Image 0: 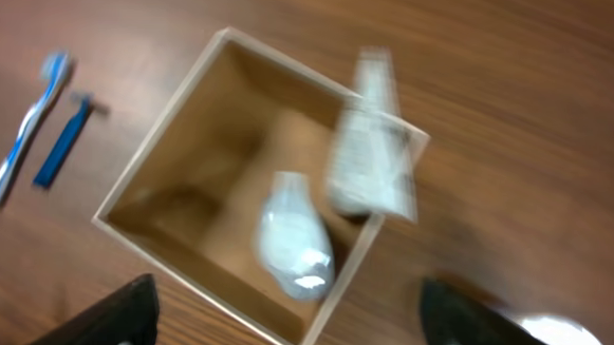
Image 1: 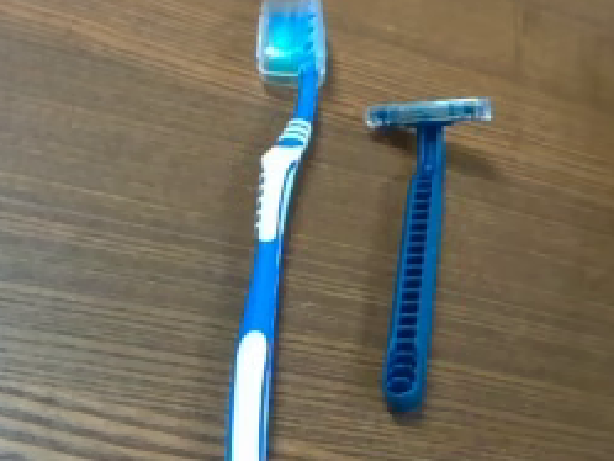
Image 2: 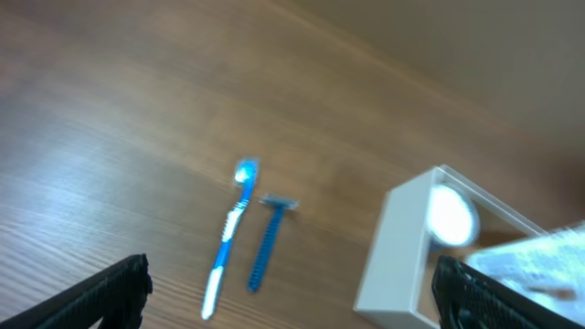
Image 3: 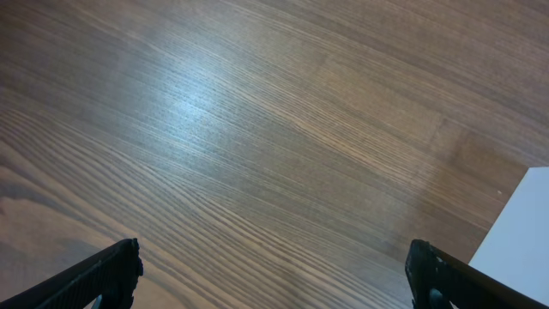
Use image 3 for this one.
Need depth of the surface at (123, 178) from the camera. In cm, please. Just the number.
33
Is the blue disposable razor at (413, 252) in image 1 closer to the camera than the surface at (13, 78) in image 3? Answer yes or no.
yes
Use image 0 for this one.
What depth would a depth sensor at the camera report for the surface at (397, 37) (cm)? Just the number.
39
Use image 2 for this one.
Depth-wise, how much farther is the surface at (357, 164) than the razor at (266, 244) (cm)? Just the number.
10
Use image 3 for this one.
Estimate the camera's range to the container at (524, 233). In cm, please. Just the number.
33
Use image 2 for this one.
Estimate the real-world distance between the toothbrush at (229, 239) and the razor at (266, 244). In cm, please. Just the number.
4
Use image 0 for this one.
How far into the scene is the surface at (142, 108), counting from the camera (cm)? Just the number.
38
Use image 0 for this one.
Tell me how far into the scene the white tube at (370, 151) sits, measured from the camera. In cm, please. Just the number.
18
